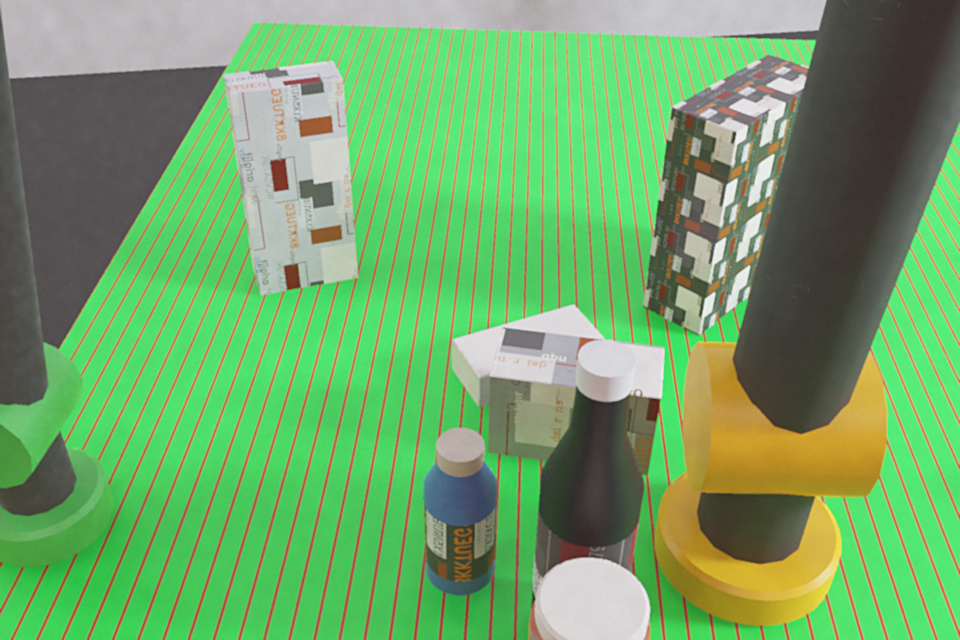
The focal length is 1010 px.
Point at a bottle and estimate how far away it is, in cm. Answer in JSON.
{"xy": [460, 515], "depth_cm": 63.4}
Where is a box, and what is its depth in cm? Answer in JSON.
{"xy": [719, 191], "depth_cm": 82.0}
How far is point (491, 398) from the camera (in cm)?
75.4
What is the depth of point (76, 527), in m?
0.693
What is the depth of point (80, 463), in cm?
72.8
